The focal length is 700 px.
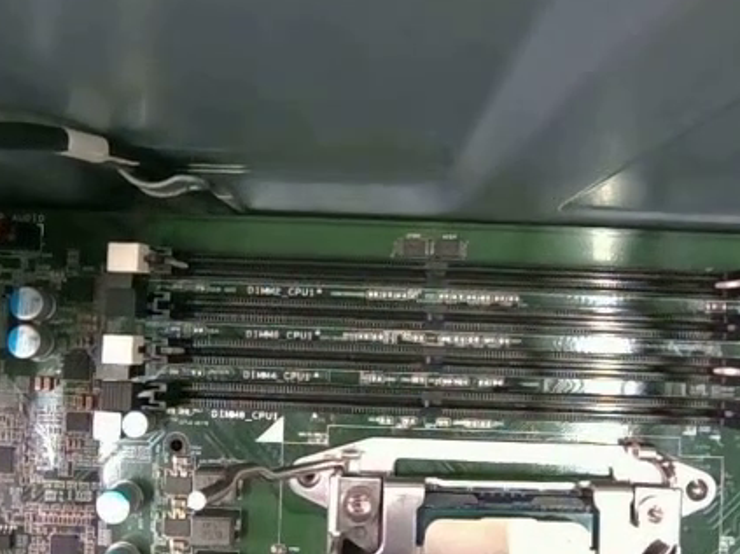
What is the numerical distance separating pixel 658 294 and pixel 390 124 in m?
0.09

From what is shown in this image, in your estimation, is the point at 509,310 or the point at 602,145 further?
the point at 509,310

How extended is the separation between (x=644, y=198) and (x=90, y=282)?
12.8 centimetres

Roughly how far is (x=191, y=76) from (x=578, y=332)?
11.1 centimetres

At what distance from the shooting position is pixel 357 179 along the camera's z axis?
5.91 inches

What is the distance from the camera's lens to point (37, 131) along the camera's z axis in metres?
0.12

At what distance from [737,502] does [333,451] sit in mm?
99

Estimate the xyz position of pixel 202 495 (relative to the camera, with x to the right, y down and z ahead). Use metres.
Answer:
(-0.039, 0.051, 0.157)

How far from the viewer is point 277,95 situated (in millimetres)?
104

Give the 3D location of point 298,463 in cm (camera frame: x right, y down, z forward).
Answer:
(-1.7, 4.5, 16.4)

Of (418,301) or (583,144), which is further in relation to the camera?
(418,301)

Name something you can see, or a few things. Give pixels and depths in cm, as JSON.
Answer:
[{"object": "metal bracket", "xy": [656, 553], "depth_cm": 16.1}]

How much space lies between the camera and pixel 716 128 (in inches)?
4.17

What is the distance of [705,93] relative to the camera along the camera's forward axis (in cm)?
9.4

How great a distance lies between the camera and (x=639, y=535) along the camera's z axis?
16.1 centimetres

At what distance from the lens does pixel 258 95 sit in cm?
10.4

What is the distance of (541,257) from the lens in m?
0.17

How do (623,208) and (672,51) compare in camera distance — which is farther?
(623,208)
